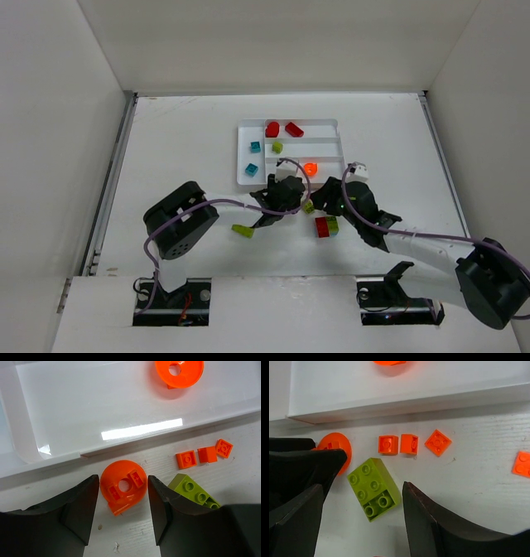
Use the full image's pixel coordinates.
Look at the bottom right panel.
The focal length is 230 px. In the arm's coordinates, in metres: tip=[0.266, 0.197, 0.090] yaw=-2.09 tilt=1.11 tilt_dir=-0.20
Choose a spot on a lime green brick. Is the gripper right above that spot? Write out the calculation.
Lime green brick: at (373, 487)
Spot straight below the gripper: (406, 488)
Gap right in the image ~ -0.022 m
Gap up in the image ~ 0.001 m
Image right, in the arm's axes = (cos(yaw), sin(yaw)) = (cos(-2.09), sin(-2.09)) = (-0.496, -0.868)
Image up, in the arm's axes = (-sin(yaw), cos(yaw)) = (0.868, -0.496)
Move = gap right * image right + gap up * image up = -0.022 * (-0.496, -0.868) + 0.001 * (0.868, -0.496) = (0.012, 0.019) m
Goal = tip + move = (0.266, 0.197) + (0.012, 0.019) = (0.278, 0.216) m
Distance to move = sqrt(0.012**2 + 0.019**2) = 0.022 m
Lined up (within 0.02 m)? 0.022 >= 0.02, so no
